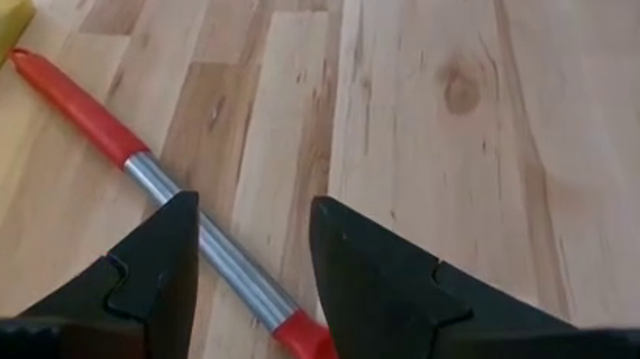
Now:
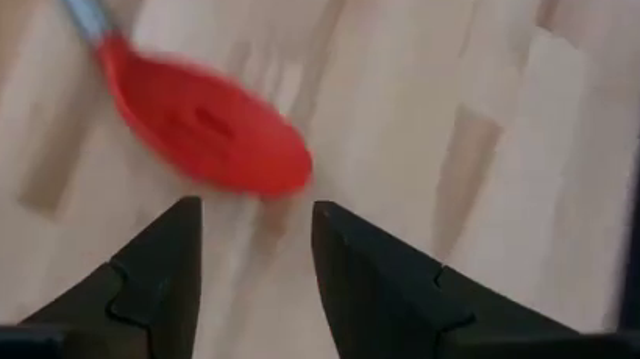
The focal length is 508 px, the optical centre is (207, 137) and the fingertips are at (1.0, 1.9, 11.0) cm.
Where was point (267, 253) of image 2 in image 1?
out of view
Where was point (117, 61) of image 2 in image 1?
[306, 342]
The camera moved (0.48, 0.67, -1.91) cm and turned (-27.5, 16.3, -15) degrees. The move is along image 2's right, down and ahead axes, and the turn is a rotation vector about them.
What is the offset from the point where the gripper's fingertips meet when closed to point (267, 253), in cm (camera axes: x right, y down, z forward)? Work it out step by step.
Match in image 1: out of view, so can't triangulate
Depth ≈ 25.1 cm
Right of the camera = (x - centre x) * depth / focal length = (267 - 207) * 25.1 / 508 = 3.0 cm
Down from the camera = (y - centre y) * depth / focal length = (253 - 137) * 25.1 / 508 = 5.7 cm
From the fingertips = (right, down, depth) - fingertips = (3.0, 5.7, 25.1) - (1.0, 1.9, 11.0) = (2.0, 3.8, 14.1) cm
Between the fingers? no
